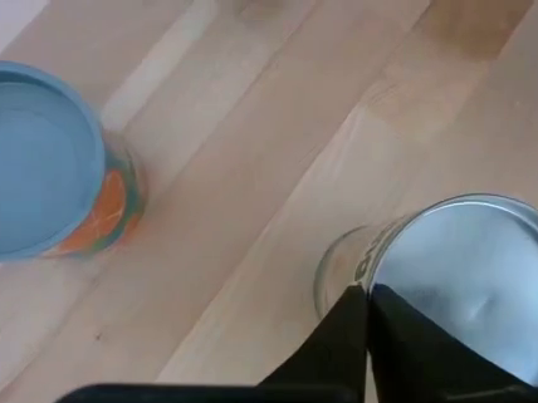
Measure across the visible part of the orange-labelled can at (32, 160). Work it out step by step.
True size ≈ 5.6 cm
Edges: (32, 68), (32, 257)
Size in pixels = 257 − 68 = 189 px
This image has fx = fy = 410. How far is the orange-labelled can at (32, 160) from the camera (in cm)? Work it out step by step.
Depth = focal length × true size ÷ size in pixels = 410 × 5.6 ÷ 189 = 12.1 cm
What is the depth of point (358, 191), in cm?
19.4
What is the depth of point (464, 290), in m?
0.12
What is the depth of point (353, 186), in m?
0.19
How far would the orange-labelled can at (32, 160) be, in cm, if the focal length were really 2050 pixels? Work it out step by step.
Depth = focal length × true size ÷ size in pixels = 2050 × 5.6 ÷ 189 = 60.7 cm
